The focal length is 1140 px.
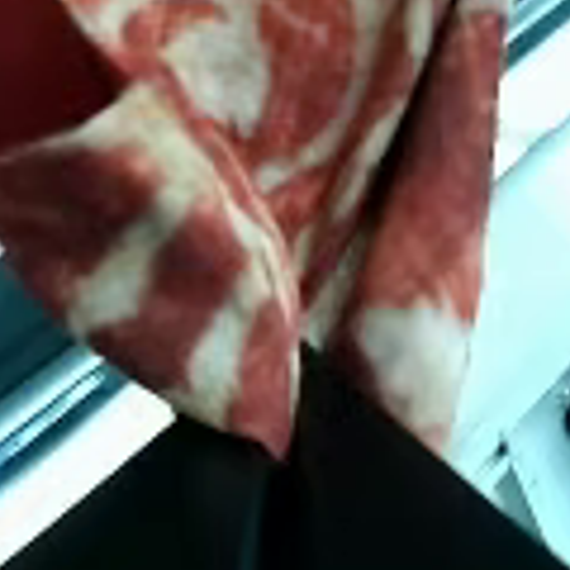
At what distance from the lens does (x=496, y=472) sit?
0.50m

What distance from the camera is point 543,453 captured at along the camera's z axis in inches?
20.30

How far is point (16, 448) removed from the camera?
0.36m

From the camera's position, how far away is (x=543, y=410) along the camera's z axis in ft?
1.68

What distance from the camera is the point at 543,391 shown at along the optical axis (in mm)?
509

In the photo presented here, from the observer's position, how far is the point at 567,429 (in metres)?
0.52
